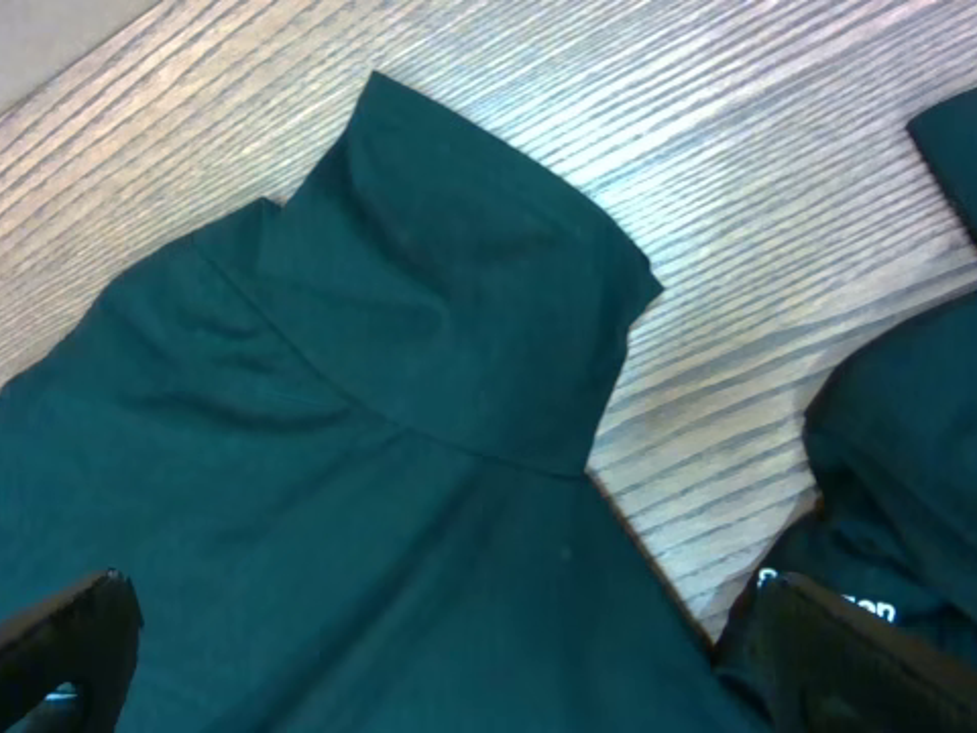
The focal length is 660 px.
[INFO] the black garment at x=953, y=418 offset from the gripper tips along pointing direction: 13.2 centimeters
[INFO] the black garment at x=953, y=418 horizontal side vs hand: right
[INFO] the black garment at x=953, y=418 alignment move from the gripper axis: 18.0 centimeters right and 4.3 centimeters down
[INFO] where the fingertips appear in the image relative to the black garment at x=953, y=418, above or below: below
